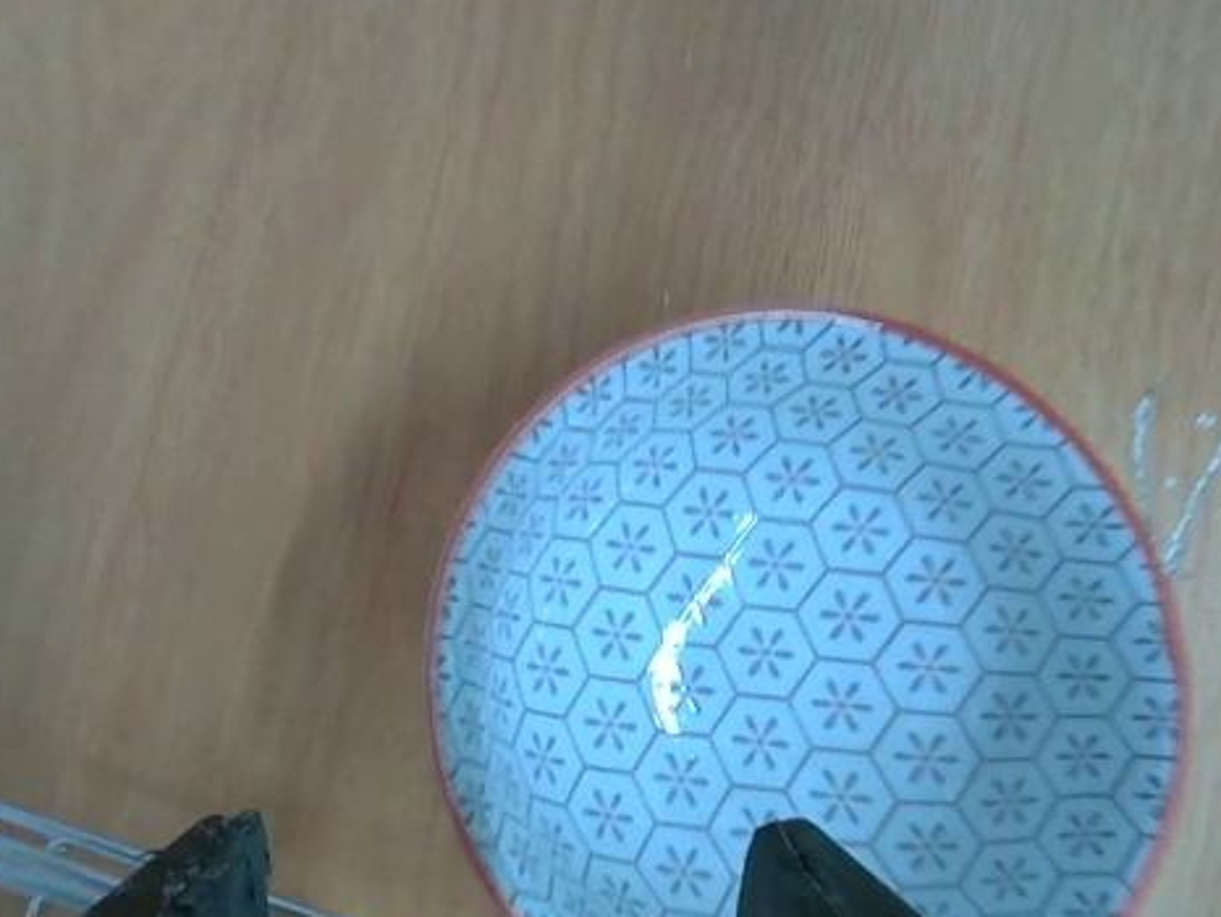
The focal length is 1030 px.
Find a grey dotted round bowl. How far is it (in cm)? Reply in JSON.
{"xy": [795, 564], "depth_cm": 20.2}
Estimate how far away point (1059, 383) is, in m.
0.23
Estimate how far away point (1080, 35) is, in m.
0.23
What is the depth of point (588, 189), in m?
0.24
